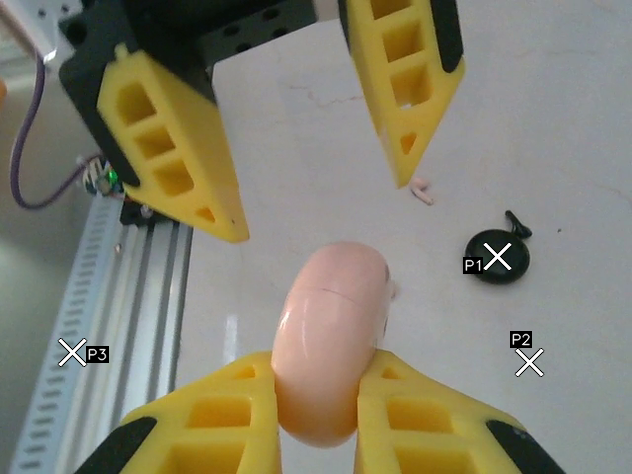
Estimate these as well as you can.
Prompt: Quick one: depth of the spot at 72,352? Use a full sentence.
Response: The distance between the lens and the spot at 72,352 is 358 millimetres.

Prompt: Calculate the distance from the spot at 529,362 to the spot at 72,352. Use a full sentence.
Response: The Euclidean distance from the spot at 529,362 to the spot at 72,352 measures 391 millimetres.

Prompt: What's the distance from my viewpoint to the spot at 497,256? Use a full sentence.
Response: From the look of it, the spot at 497,256 is 313 millimetres from the camera.

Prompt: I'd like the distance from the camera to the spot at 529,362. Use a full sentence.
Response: The spot at 529,362 appears at a camera distance of 283 millimetres.

